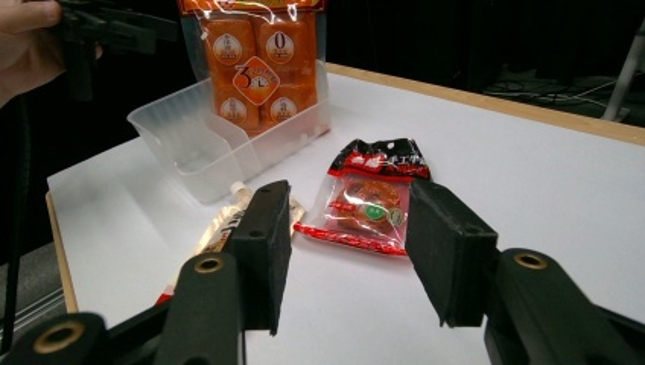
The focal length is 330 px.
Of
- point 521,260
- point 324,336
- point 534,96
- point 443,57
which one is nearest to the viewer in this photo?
point 521,260

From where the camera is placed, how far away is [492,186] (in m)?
0.329

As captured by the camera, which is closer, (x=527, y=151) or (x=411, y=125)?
(x=527, y=151)

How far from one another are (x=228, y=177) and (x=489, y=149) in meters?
0.300

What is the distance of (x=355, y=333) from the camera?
0.237 meters

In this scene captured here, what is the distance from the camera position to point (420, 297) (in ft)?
0.818

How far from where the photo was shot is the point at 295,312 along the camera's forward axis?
258 millimetres

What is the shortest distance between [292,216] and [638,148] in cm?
35.8

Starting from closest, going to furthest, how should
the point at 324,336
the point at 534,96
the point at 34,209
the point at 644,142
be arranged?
the point at 324,336, the point at 644,142, the point at 34,209, the point at 534,96

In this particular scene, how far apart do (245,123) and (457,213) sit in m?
0.407

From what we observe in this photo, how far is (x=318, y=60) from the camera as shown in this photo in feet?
1.429

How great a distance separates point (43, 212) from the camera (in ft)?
3.945

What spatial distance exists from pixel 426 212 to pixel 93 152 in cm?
142.5

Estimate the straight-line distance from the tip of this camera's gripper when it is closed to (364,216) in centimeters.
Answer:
19.0

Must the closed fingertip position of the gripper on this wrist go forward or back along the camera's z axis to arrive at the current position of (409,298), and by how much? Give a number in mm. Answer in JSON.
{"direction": "forward", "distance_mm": 138}

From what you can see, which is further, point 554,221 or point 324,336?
point 554,221

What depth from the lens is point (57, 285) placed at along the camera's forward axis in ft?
4.253

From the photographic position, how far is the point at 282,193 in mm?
94

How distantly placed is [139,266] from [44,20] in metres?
0.257

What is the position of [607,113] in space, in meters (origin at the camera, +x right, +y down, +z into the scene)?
(1.228, -0.302, 1.404)

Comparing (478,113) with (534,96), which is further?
(534,96)

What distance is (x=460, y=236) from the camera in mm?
71

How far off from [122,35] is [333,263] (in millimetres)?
306

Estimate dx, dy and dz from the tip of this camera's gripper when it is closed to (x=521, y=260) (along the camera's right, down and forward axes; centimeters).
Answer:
(3.2, 0.8, -4.5)

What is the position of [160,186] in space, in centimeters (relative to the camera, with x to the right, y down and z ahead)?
(-21.2, 0.3, 43.5)

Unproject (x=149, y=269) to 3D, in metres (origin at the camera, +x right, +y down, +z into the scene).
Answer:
(-0.168, 0.085, 0.322)

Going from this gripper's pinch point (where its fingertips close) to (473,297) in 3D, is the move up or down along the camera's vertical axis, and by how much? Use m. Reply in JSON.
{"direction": "down", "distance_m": 0.017}
